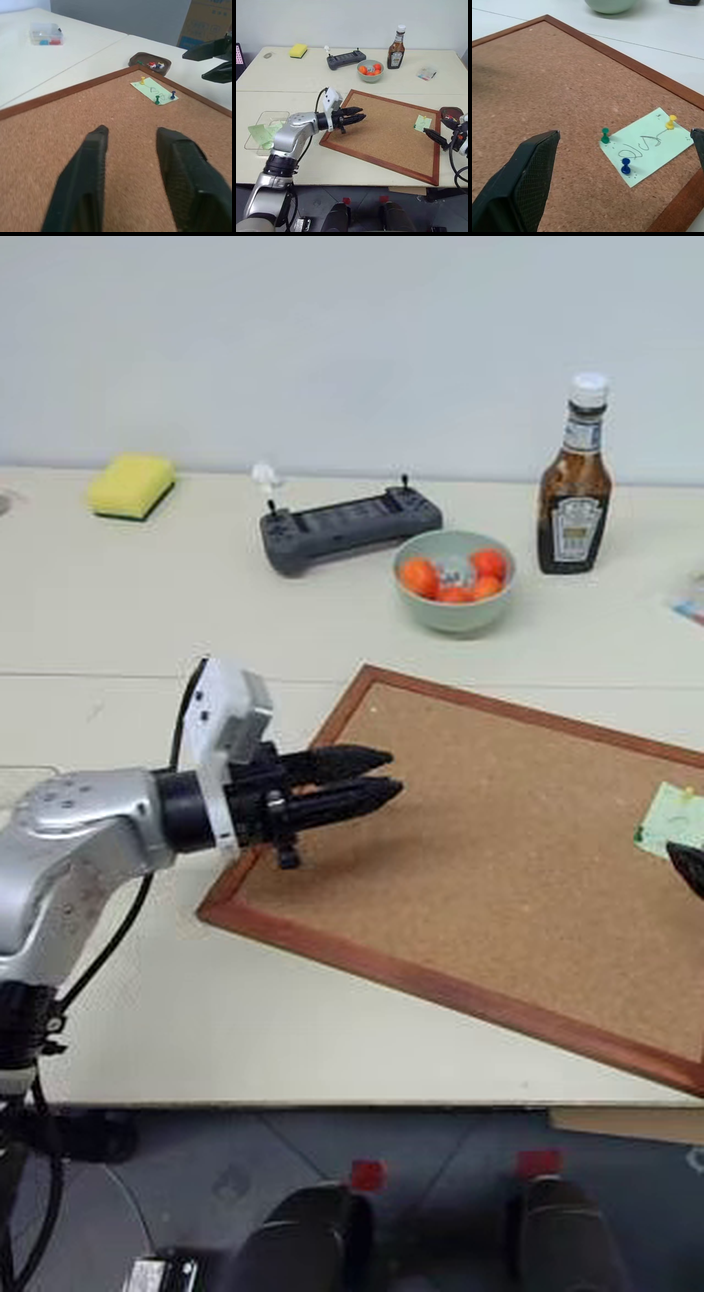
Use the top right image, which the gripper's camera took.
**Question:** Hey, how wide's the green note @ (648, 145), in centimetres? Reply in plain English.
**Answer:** Measured across, the green note @ (648, 145) comes to 5.0 cm.

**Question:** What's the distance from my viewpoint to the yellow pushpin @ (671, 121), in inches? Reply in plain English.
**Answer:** The range from the camera to the yellow pushpin @ (671, 121) is 7.0 in.

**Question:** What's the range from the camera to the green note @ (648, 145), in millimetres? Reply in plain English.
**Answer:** From the viewpoint of this photo, the green note @ (648, 145) is 173 mm away.

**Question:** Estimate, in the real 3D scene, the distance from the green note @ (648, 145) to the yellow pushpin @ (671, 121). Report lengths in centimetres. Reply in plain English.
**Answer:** The green note @ (648, 145) and the yellow pushpin @ (671, 121) are 3.1 cm apart.

